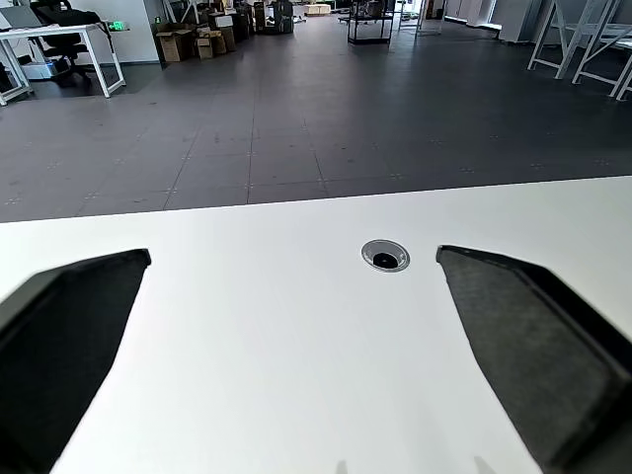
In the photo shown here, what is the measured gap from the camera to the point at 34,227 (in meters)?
0.479

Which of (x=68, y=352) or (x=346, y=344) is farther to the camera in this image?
(x=346, y=344)

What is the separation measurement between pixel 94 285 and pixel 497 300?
99 mm

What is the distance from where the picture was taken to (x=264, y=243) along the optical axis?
0.447 meters

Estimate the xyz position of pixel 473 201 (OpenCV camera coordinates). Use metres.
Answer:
(0.275, -0.085, 0.522)

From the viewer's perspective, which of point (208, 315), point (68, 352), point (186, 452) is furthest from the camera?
point (208, 315)

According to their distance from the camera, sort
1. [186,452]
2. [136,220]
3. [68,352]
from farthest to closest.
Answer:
[136,220] → [186,452] → [68,352]

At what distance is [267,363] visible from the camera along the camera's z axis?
0.302 meters

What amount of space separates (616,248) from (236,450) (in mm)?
558

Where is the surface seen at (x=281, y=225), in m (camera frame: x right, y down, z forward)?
(-0.055, -0.040, 0.478)

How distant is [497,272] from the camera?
2.81 inches

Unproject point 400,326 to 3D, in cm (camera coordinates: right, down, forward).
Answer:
(9.4, 8.4, 33.2)

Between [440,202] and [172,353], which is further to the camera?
[440,202]

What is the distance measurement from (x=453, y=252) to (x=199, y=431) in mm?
265

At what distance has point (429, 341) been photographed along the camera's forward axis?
31.7cm

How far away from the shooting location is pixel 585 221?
1.574ft

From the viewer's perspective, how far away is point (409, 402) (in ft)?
0.881

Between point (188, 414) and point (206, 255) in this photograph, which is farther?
point (206, 255)

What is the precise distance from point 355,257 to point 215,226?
0.226m

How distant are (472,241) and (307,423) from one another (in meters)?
0.347

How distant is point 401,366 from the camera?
0.295 meters

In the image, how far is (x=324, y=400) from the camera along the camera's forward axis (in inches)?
10.73

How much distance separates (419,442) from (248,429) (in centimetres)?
14.2
